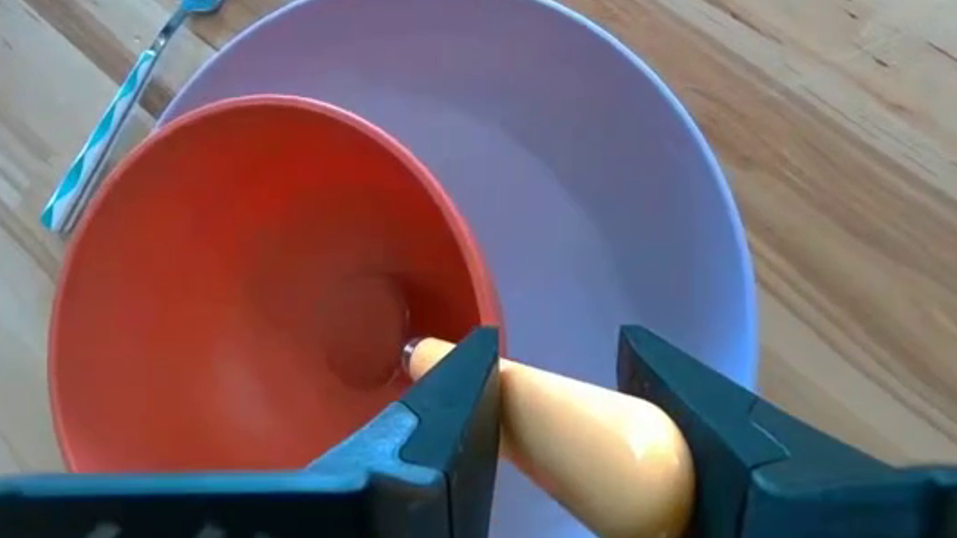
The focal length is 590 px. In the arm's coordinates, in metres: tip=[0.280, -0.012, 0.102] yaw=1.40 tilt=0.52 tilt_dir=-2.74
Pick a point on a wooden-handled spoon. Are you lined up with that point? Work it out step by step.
Wooden-handled spoon: pixel (594, 439)
Where the gripper would land: (566, 352)
Gap right in the image ≈ 0.011 m
Gap up in the image ≈ -0.008 m
Image right, in the arm's axes = (cos(yaw), sin(yaw)) = (cos(1.40), sin(1.40)) = (0.170, 0.985)
Image up, in the arm's axes = (-sin(yaw), cos(yaw)) = (-0.985, 0.170)
Move = gap right · image right + gap up · image up = 0.011 · (0.170, 0.985) + (-0.008) · (-0.985, 0.170) = (0.010, 0.009) m
New position = tip + move = (0.280, -0.012) + (0.010, 0.009) = (0.290, -0.003) m
Length of the move = √(0.010² + 0.009²) = 0.013 m
Lined up (within 0.02 m)? 0.013 < 0.02, so yes
